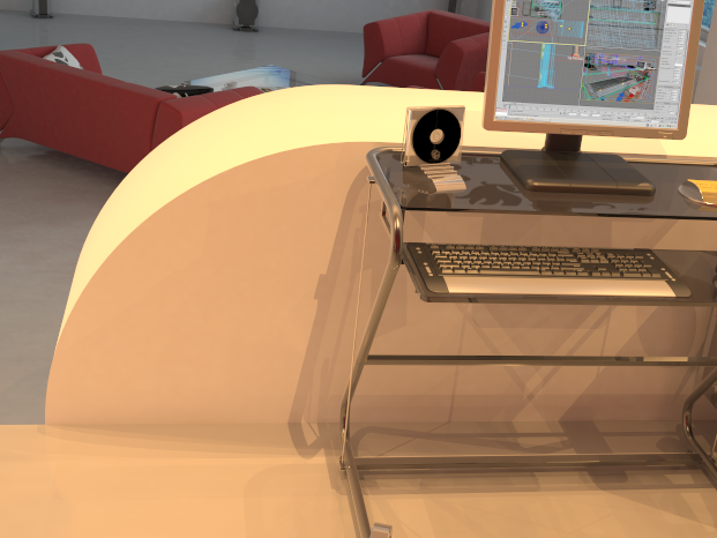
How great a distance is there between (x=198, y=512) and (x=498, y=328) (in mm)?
846

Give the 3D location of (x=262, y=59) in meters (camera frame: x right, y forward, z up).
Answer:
(-0.98, 10.42, 2.14)

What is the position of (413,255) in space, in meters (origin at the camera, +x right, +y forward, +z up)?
(0.11, 2.00, 0.03)

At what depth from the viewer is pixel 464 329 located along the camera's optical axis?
253 cm

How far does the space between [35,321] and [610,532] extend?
345 centimetres

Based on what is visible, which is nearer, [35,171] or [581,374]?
[581,374]

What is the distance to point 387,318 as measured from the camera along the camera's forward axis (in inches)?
97.6

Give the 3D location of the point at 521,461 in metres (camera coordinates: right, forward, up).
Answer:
(0.39, 2.44, -0.46)

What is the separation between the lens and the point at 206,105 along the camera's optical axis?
621 cm

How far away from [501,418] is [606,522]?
43 cm

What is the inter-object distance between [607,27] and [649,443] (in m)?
1.10

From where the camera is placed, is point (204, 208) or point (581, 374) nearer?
point (204, 208)

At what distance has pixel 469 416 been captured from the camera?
8.65ft

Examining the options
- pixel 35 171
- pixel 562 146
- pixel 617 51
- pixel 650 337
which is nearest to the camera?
pixel 617 51

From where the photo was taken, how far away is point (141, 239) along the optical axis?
2303 millimetres

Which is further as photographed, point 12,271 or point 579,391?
point 12,271

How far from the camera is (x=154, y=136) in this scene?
6.24m

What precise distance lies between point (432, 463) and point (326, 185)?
27.3 inches

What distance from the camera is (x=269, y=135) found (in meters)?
2.38

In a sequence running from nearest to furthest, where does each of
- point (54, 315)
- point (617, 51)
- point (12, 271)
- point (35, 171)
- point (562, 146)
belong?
point (617, 51), point (562, 146), point (54, 315), point (12, 271), point (35, 171)

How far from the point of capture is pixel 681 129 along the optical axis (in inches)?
86.1

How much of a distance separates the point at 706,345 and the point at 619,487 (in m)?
0.45

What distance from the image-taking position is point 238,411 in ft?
8.30
